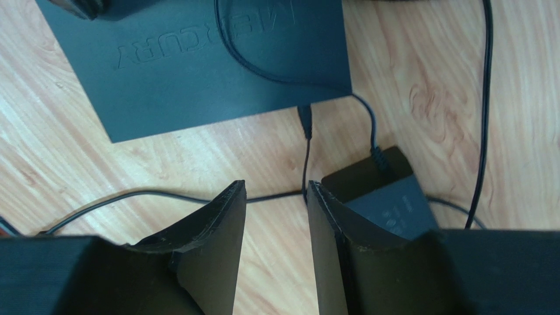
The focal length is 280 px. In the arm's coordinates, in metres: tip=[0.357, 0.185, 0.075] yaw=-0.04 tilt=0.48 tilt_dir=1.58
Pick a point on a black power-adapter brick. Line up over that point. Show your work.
Black power-adapter brick: at (386, 198)
Where the gripper would land: (278, 146)
Gap right in the image ≈ 0.066 m
Gap up in the image ≈ -0.017 m
Image right, in the arm's axes = (cos(yaw), sin(yaw)) = (cos(-0.04), sin(-0.04)) = (0.999, -0.040)
Image up, in the arm's axes = (-sin(yaw), cos(yaw)) = (0.040, 0.999)
Move = gap right × image right + gap up × image up = 0.066 × (0.999, -0.040) + (-0.017) × (0.040, 0.999) = (0.065, -0.020) m
New position = tip + move = (0.357, 0.185) + (0.065, -0.020) = (0.422, 0.165) m
Length of the move = √(0.065² + (-0.020)²) = 0.068 m
Lined up before the move (within 0.02 m)? 0.068 ≥ 0.02, so no
